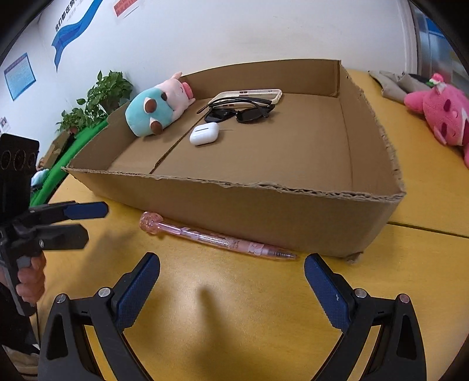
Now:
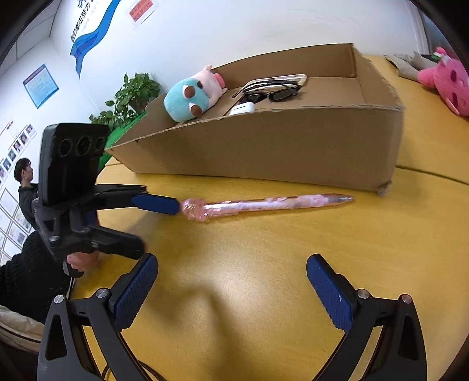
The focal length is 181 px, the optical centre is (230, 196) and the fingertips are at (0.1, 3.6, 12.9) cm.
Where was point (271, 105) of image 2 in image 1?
[238, 127]
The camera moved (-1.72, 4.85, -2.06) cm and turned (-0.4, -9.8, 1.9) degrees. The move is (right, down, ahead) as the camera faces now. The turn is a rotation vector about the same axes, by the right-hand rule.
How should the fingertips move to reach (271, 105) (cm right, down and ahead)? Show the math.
Match in image 1: (238, 127)
Lens distortion: too large to triangulate
Estimated depth ≈ 28.4 cm
Right of the camera ≈ 7.2 cm
Down from the camera ≈ -16.1 cm
From the fingertips = (right, down, depth) - fingertips = (7.2, -16.1, 28.4) - (0.1, 3.6, 12.9) = (7.1, -19.7, 15.5) cm
Between the fingers? no
